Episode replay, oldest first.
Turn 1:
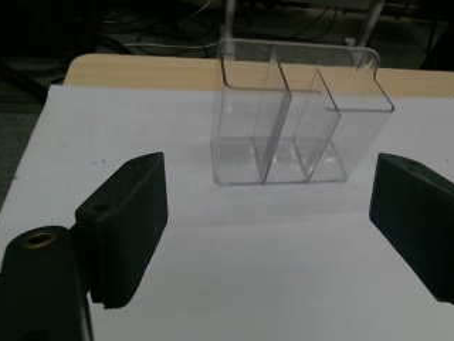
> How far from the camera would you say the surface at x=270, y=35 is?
About 168.6 cm from the camera.
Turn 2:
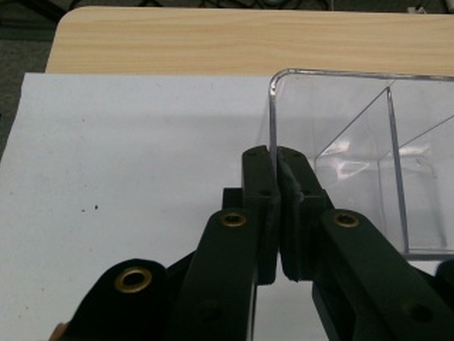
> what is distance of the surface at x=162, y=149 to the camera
The surface at x=162, y=149 sits about 21.2 cm away.
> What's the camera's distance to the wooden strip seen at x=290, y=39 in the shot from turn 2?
Roughly 27.7 cm.
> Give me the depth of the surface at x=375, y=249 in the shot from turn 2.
Roughly 6.3 cm.
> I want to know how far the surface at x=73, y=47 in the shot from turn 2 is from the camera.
The camera is 27.3 cm from the surface at x=73, y=47 in the shot from turn 2.
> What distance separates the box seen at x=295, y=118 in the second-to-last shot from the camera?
Roughly 22.8 cm.
